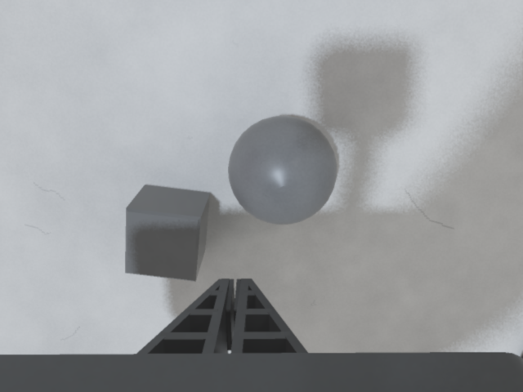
Where along the depth axis is the ball at pixel (282, 170), counting from the camera? Answer in a sentence.
By my estimate, the ball at pixel (282, 170) is 15.9 cm from the camera.
What is the depth value of point (438, 299)? Tell me briefly.
Along the camera's viewing axis, point (438, 299) is 22.4 cm out.
does point (327, 271) sit closer to the lens than the cube at pixel (166, 232) does
(yes/no)
No.
Please verify whether the lens is less than 44 cm from point (15, 18). (yes/no)
Yes.
